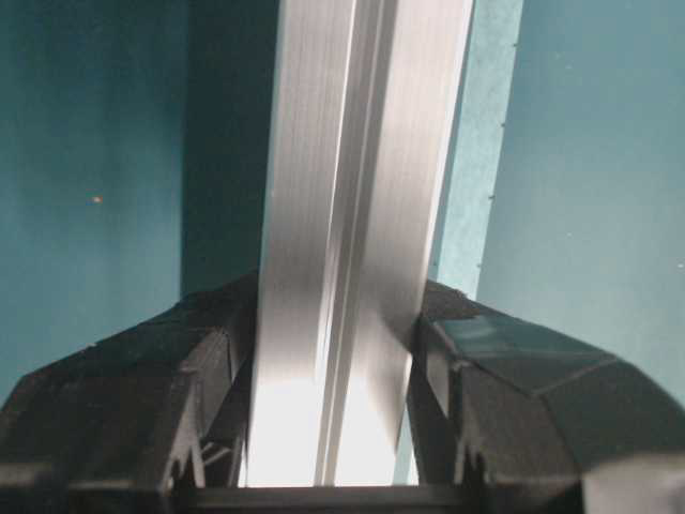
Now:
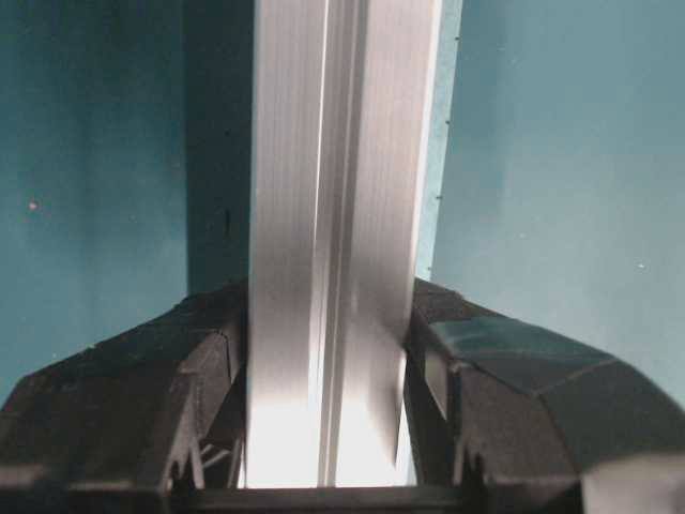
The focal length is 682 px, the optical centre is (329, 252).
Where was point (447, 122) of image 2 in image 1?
[503, 125]
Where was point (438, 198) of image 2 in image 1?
[490, 198]
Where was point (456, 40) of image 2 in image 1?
[514, 46]
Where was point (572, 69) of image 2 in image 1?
[624, 76]
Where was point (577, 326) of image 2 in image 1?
[617, 322]
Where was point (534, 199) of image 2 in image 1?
[582, 201]
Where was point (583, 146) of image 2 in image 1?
[632, 151]
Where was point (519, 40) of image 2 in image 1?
[575, 48]
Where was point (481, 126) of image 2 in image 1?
[534, 130]
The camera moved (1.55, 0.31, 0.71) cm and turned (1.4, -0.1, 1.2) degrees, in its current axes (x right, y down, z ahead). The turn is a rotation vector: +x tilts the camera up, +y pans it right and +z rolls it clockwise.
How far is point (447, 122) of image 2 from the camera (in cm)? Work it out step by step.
Match in image 1: (503, 125)
Lens distortion: small
With the camera's turn undone = (503, 125) rotated by (-1.4, 0.1, -1.2) degrees = (501, 139)
Disparity in x = 501 - 447 = 54 px
Pixels from centre = 501 - 329 = 172 px
Depth = (focal length * move right - pixels from centre * move ahead) / disparity = (682 * 1.55 - 172 * 0.71) / 54 = (1057.1 - 122.12) / 54 = 934.98 / 54 = 17.3 cm
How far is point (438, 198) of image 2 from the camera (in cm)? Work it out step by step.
Match in image 1: (490, 198)
Lens distortion: small
With the camera's turn undone = (490, 198) rotated by (-1.4, 0.1, -1.2) degrees = (490, 211)
Disparity in x = 490 - 438 = 52 px
Pixels from centre = 490 - 329 = 161 px
Depth = (focal length * move right - pixels from centre * move ahead) / disparity = (682 * 1.55 - 161 * 0.71) / 52 = (1057.1 - 114.31) / 52 = 942.79 / 52 = 18.1 cm
